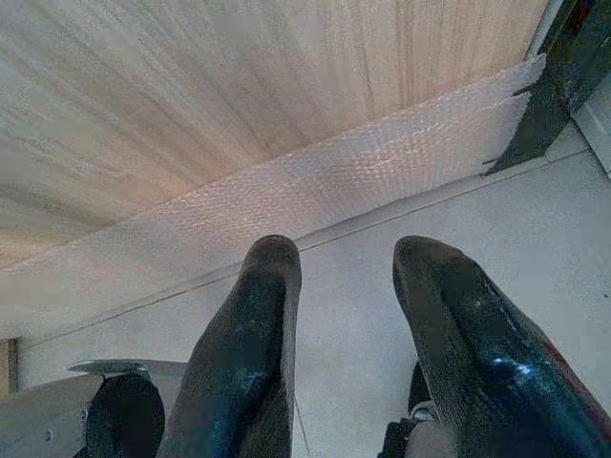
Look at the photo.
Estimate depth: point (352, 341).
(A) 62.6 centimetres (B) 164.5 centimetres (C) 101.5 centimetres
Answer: A
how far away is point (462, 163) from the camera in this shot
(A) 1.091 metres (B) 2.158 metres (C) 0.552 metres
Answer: C
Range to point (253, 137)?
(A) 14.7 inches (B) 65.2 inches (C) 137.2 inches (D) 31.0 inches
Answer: A
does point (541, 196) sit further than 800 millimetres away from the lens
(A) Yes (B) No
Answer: B
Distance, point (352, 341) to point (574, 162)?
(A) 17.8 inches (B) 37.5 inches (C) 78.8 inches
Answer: A
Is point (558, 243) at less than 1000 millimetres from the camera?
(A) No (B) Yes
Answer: B
